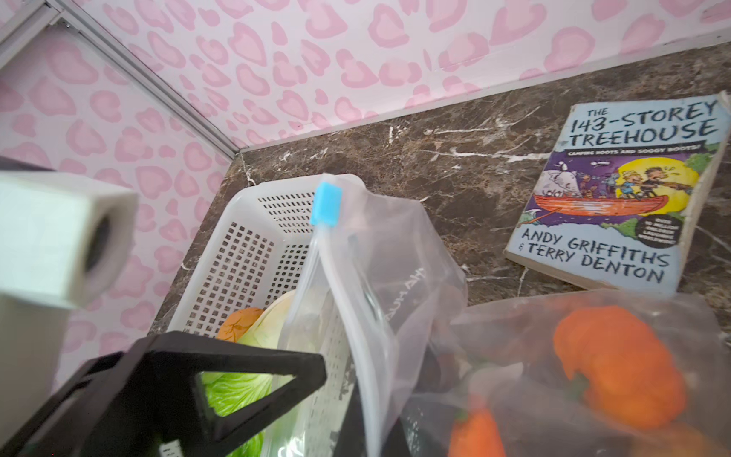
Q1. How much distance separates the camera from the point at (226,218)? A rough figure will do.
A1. ~443 mm

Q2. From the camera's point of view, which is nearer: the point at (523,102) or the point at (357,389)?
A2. the point at (357,389)

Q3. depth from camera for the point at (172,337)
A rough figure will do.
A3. ~139 mm

